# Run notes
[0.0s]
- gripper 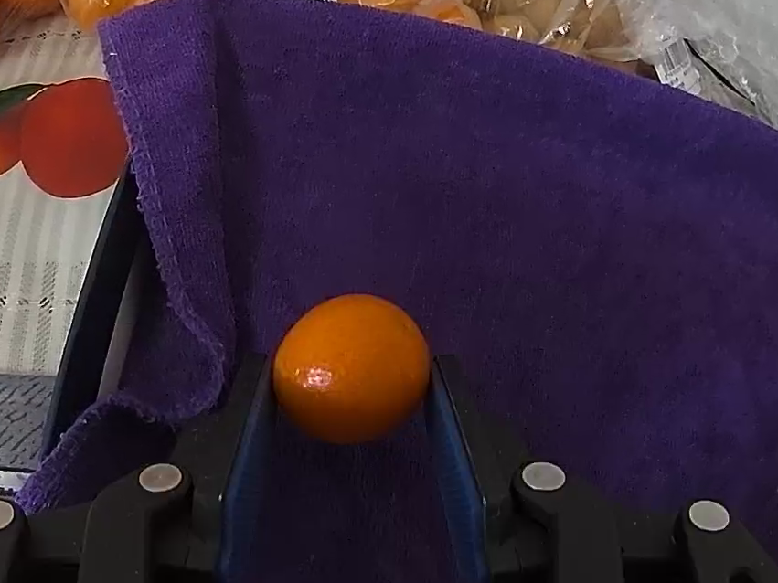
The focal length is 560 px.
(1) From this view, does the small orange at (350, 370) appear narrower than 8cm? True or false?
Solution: True.
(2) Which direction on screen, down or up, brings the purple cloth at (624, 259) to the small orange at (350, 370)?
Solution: Down.
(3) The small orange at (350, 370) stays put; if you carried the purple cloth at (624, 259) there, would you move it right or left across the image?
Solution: Left.
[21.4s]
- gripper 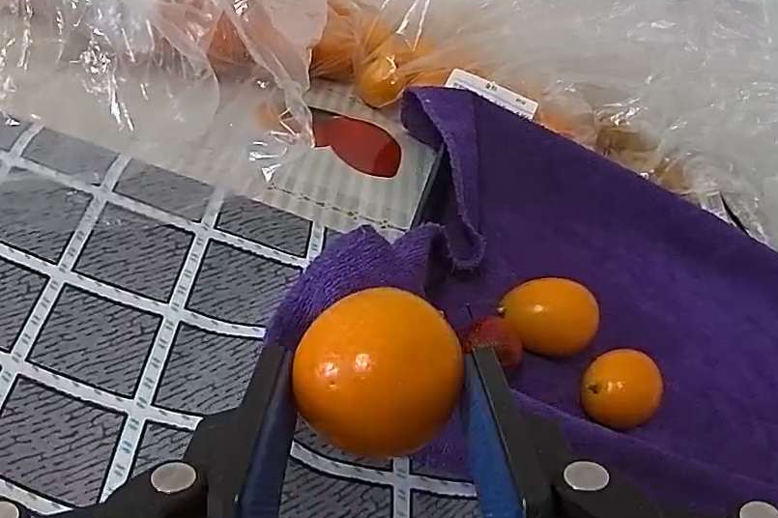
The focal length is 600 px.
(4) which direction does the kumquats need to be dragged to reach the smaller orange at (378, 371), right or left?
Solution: Left.
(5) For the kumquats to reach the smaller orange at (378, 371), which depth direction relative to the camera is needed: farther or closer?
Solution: Closer.
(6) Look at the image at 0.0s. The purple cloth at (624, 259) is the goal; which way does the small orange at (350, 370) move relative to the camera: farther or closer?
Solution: Farther.
